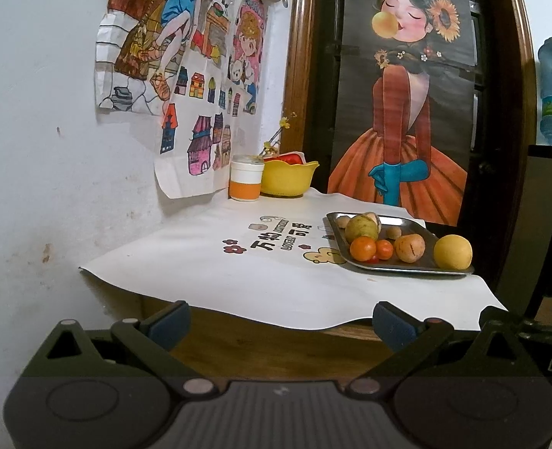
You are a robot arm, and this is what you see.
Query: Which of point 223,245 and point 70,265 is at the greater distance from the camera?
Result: point 223,245
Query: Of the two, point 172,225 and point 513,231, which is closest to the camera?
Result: point 172,225
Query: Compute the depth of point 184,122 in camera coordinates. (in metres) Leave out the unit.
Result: 0.44
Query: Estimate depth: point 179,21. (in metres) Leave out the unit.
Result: 0.34
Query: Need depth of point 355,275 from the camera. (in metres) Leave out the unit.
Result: 0.33
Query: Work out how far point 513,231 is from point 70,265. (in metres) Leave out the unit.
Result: 1.20
